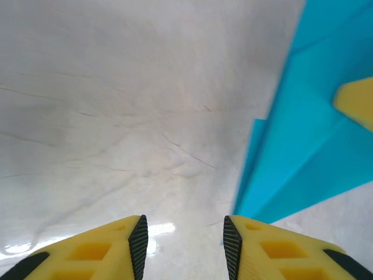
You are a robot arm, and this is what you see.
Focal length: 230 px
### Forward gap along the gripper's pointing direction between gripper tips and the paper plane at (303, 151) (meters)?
0.067 m.

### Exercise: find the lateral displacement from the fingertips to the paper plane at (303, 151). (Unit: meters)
Just about 0.081 m right.

